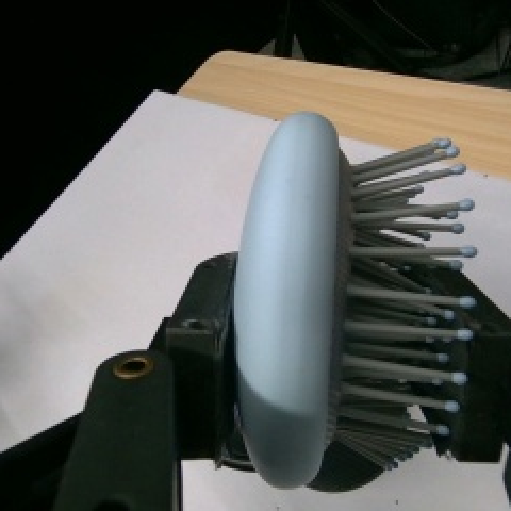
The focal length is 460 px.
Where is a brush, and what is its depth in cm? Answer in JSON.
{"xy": [294, 309], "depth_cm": 7.0}
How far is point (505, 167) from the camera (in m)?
0.329
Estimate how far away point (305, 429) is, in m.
0.073
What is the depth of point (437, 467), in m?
0.231
